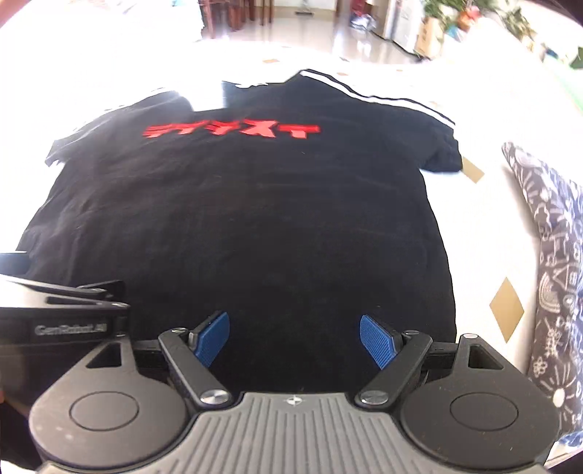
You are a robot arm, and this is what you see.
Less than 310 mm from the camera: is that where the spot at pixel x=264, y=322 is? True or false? True.
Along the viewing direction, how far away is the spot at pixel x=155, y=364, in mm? 80 mm.
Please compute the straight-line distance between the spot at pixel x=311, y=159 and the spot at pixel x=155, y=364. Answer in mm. 227 mm.
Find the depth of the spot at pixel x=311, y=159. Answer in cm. 25.4 cm.
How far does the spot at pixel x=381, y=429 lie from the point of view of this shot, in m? 0.045 m.
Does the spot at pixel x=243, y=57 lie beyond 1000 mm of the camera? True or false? False.
